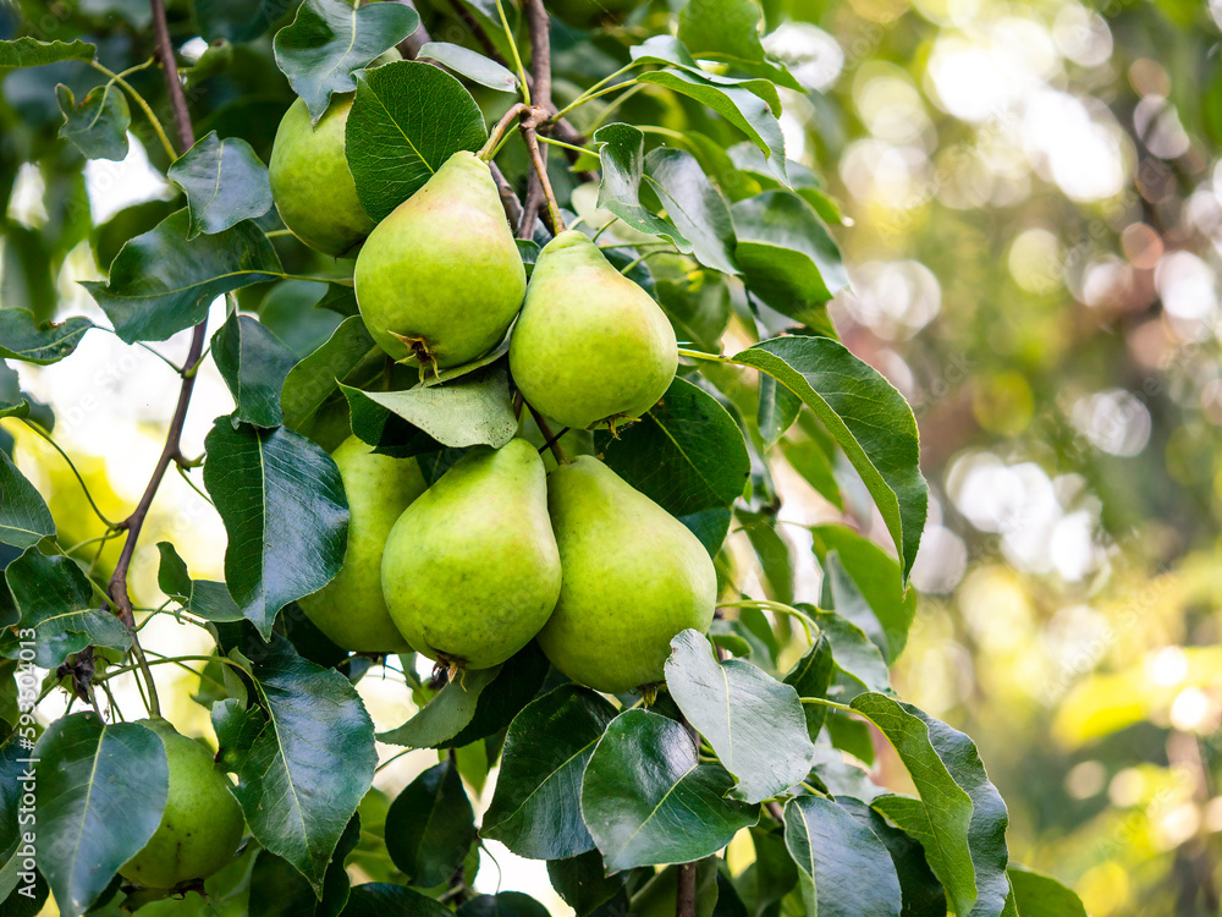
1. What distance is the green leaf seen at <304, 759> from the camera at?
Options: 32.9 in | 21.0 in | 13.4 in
21.0 in
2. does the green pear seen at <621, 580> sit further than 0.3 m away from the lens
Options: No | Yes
Yes
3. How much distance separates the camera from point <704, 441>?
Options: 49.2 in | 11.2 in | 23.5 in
23.5 in
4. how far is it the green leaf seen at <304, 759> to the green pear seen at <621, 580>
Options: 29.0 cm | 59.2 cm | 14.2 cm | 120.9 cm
14.2 cm
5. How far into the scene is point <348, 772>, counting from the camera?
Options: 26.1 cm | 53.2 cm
53.2 cm
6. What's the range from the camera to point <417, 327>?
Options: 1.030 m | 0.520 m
0.520 m
